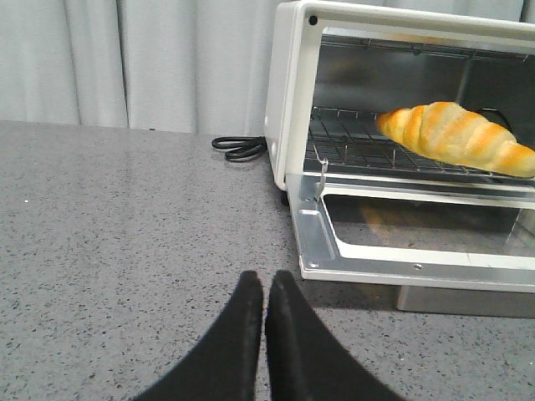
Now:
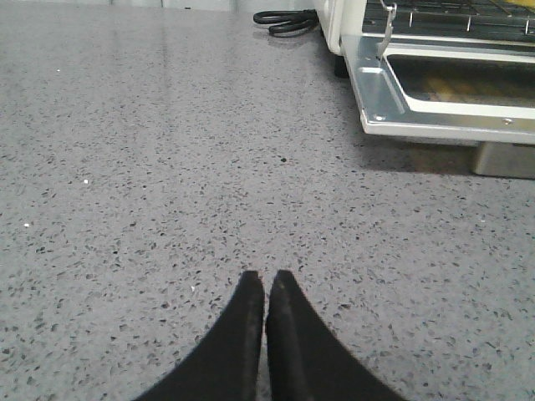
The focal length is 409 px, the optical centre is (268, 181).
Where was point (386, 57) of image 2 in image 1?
[323, 197]
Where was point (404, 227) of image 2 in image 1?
hidden
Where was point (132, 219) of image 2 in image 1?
[91, 370]
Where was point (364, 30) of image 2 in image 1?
[305, 169]
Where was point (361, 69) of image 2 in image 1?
[301, 212]
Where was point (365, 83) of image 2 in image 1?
[304, 227]
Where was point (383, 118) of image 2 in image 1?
[316, 265]
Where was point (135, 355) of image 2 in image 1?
out of view
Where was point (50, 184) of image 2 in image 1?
[15, 333]
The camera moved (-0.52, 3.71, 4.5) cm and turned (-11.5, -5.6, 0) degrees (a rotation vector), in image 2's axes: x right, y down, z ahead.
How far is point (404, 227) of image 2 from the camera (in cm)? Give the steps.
Match in image 1: hidden, so can't triangulate
Depth by eye ≈ 21.2 cm
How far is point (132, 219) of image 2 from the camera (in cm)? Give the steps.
Match in image 1: (91, 370)
Lens distortion: small
With the camera's turn undone = (91, 370) rotated by (11.5, 5.6, 0) degrees = (147, 273)
Parallax in y = 273 − 219 = 54 px
Pixels from centre = 273 − 181 = 92 px
Depth = (focal length × move down − pixels from centre × move ahead) / parallax = (409 × 3.71 − 92 × 4.5) / 54 = (1517.39 − 414) / 54 = 1103.39 / 54 = 20.4 cm
